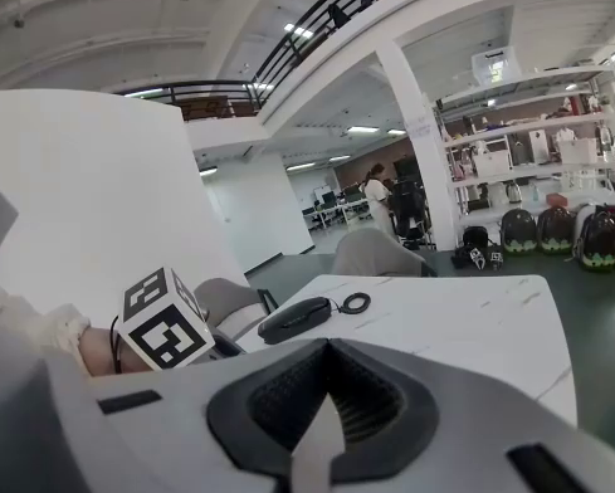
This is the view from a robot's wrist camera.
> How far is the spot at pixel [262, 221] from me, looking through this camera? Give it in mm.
4482 mm.
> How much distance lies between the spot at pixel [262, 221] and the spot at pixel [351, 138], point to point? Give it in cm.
326.2 cm.
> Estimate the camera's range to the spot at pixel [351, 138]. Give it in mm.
4682 mm.
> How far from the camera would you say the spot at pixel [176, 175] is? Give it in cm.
111.4 cm.
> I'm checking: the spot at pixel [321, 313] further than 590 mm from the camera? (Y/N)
N.
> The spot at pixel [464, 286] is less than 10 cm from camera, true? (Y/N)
N.
